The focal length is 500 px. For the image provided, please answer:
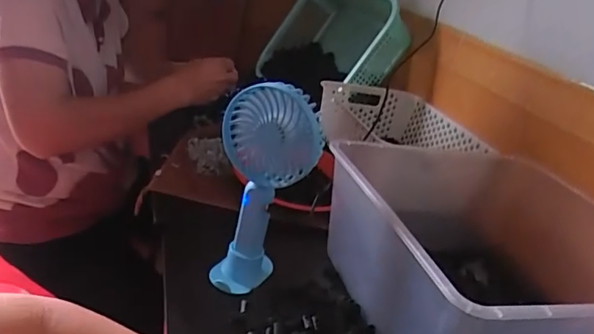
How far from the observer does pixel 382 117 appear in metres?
1.029

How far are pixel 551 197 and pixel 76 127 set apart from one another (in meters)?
0.672

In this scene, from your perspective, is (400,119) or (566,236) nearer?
(566,236)

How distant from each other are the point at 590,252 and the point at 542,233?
60 mm

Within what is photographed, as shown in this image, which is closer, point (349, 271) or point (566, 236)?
point (349, 271)

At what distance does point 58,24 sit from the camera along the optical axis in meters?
0.796

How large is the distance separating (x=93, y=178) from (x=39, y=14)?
0.287 m

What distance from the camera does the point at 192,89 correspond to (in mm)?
861

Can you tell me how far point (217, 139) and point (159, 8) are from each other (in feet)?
1.414

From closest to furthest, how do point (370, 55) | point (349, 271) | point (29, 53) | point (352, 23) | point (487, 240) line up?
point (349, 271)
point (29, 53)
point (487, 240)
point (370, 55)
point (352, 23)

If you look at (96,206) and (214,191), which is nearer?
(214,191)

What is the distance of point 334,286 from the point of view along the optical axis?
0.570 metres

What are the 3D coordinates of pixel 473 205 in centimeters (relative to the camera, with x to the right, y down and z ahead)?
(25.9, 5.7, 75.3)

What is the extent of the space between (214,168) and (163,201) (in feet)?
0.356

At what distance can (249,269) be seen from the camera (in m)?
0.541

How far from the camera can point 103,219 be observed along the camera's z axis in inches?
33.85

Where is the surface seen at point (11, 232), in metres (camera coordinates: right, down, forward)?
(-0.497, 0.114, 0.825)

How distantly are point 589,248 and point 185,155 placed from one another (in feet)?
1.913

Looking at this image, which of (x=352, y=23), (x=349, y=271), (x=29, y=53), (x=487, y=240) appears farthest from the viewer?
(x=352, y=23)

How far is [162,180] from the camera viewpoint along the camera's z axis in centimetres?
69.8

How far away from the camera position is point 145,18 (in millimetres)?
1145

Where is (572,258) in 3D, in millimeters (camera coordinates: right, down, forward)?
(365, 123, 683)

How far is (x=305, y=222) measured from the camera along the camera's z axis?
0.677 m
